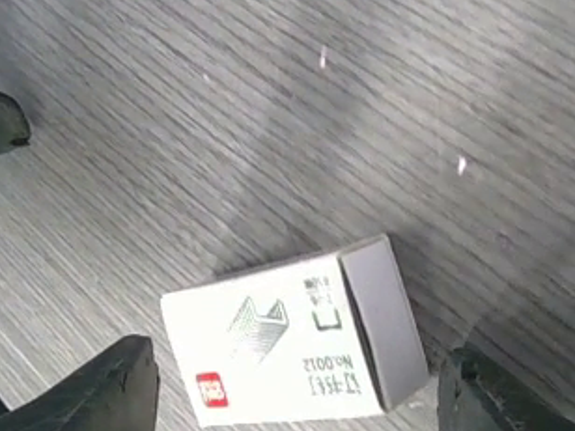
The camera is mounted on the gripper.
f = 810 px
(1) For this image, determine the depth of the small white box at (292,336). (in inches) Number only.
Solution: 6.1
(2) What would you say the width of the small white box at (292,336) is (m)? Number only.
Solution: 0.031
